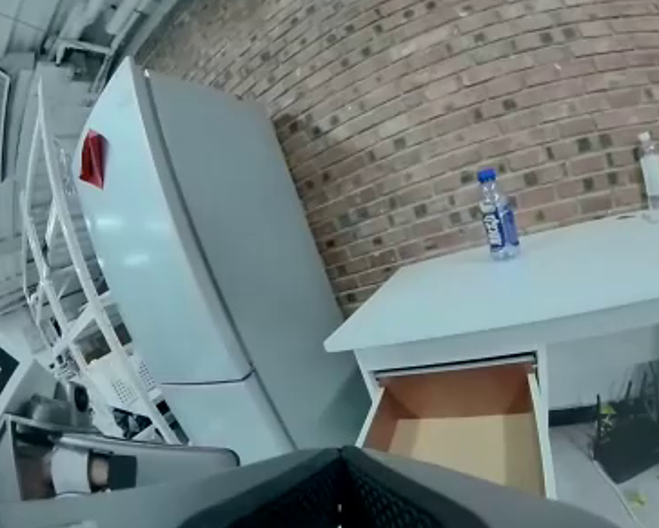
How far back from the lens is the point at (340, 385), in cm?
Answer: Close to 91.5 cm.
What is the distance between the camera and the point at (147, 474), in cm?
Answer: Maybe 8.8 cm.
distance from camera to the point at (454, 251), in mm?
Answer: It's 876 mm away.
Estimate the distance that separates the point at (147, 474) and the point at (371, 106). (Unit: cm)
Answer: Close to 105.5 cm.
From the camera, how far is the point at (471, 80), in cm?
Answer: Estimated at 74.0 cm.
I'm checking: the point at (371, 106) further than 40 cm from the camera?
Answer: yep
